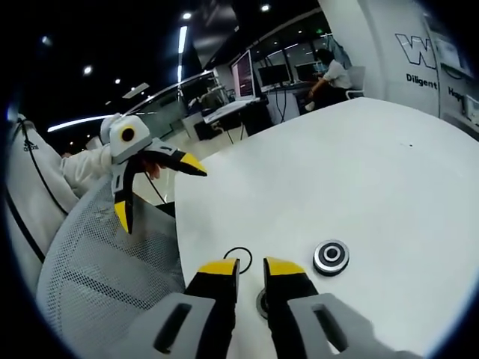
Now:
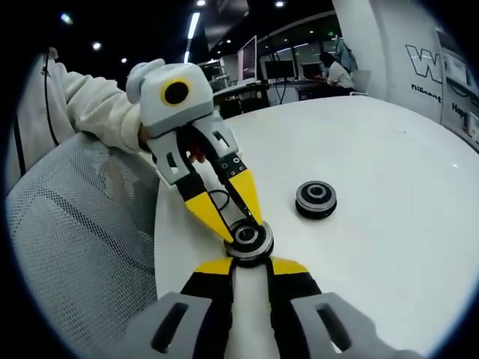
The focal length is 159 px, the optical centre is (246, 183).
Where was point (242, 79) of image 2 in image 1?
[240, 95]
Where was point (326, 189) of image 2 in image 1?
[340, 249]
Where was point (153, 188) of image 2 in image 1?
[172, 235]
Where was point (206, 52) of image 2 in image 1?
[199, 65]
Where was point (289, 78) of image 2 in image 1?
[284, 83]
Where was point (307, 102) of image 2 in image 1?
[309, 115]
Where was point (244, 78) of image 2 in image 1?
[242, 93]
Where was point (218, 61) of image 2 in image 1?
[212, 72]
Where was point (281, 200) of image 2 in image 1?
[300, 258]
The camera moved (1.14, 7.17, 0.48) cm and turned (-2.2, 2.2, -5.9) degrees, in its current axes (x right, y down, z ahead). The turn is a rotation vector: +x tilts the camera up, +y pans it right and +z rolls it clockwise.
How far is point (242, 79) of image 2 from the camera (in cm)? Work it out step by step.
Match in image 1: (240, 95)
Lens distortion: too large to triangulate
Estimated depth ≈ 74.0 cm
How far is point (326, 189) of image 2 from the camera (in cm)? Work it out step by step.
Match in image 1: (340, 249)
Lens distortion: too large to triangulate
Estimated depth ≈ 14.2 cm
